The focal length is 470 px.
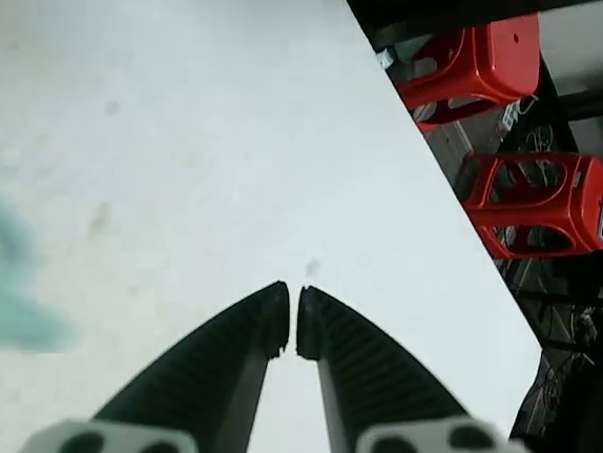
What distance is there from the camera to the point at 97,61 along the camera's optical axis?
295 mm

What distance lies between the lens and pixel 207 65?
344 mm

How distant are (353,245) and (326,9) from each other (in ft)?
0.700

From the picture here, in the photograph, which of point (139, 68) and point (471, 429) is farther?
point (139, 68)

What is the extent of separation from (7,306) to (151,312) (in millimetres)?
83

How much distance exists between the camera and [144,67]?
314mm

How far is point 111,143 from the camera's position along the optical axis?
0.988 ft

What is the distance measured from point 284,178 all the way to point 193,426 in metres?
0.316

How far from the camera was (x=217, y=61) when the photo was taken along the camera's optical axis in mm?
349

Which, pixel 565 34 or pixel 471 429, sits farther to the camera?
pixel 565 34

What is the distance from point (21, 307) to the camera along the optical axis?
27.0cm

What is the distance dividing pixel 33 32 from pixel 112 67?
0.150 feet

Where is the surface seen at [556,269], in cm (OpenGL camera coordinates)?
(123.8, -20.9, -227.8)

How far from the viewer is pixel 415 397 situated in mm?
90

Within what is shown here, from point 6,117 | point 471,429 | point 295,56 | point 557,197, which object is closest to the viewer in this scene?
point 471,429

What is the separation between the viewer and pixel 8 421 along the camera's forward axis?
266 millimetres

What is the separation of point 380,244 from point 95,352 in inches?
10.93

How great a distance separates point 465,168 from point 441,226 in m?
1.345

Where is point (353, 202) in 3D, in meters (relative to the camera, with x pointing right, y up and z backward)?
(0.049, 0.023, -0.445)

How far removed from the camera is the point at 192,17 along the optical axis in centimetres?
33.5

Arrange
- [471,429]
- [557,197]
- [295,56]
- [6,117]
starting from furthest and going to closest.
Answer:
[557,197], [295,56], [6,117], [471,429]

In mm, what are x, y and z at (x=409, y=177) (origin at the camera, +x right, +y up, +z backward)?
(115, 53, -501)

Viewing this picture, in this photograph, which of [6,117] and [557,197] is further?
[557,197]
